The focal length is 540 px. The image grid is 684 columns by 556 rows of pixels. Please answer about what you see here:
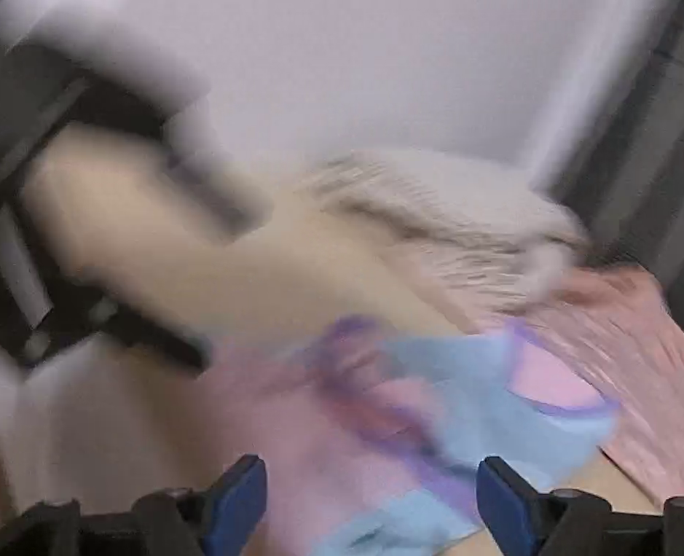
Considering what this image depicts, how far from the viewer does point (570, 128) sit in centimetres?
104.7

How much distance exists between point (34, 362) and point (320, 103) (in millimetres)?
635

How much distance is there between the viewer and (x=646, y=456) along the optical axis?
1.253 ft

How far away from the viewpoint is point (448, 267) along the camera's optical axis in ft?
1.901

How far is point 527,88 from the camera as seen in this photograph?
0.977m

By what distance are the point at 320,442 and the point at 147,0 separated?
0.515m

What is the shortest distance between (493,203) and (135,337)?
1.740 feet

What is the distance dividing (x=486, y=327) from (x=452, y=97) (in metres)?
0.532

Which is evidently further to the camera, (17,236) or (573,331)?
(573,331)

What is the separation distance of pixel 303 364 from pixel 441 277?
28.6cm

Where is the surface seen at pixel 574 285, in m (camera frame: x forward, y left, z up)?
(0.833, -0.380, -0.006)

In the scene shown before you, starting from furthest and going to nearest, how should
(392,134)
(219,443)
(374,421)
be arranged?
(392,134)
(374,421)
(219,443)

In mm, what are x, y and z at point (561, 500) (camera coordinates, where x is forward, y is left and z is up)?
(86, -40, -40)

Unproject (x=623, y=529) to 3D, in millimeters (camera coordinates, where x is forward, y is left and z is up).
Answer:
(75, -47, -41)

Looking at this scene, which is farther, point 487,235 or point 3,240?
point 487,235

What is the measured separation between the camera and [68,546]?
65mm

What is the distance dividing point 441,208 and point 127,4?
43.0 cm

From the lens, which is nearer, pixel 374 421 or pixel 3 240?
pixel 3 240

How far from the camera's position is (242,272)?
38.1cm

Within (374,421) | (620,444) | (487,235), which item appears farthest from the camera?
(487,235)

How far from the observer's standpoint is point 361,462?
24.5cm

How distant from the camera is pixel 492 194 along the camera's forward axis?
26.35 inches

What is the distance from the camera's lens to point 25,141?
17.8 cm
